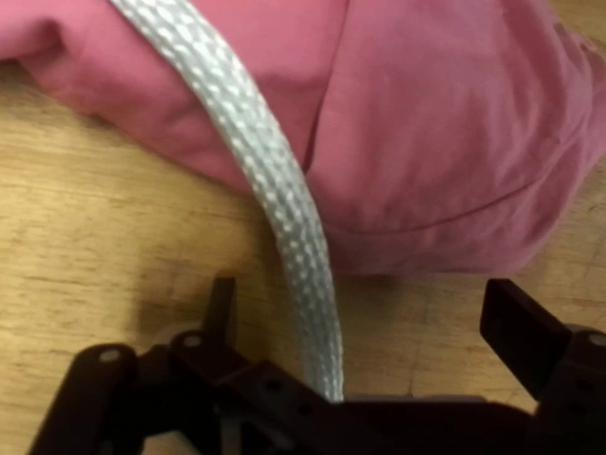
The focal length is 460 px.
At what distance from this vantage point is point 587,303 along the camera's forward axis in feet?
0.673

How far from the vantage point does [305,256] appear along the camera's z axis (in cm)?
12.8

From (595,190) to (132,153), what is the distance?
18.5 centimetres

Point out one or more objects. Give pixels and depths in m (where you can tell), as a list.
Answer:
- rope (272, 170)
- clothes (423, 138): 0.124 m

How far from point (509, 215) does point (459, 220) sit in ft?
0.052

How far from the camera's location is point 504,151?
13.1 centimetres

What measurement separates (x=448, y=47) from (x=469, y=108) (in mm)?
17

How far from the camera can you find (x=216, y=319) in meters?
0.127

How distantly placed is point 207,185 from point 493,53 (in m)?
0.096

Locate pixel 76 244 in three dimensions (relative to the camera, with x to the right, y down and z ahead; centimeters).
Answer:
(-7.4, 0.6, 14.6)

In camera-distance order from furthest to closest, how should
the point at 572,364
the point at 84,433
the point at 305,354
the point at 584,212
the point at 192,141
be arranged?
the point at 584,212 > the point at 305,354 > the point at 192,141 > the point at 572,364 > the point at 84,433

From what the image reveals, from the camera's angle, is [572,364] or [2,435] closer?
[572,364]

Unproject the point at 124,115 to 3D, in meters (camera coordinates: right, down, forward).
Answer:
(-0.049, -0.030, 0.123)

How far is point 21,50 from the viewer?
107mm

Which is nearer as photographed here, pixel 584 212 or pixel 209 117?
pixel 209 117

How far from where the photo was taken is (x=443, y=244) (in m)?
0.138

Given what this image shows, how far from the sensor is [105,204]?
14.8 cm

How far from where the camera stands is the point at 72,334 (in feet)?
0.488
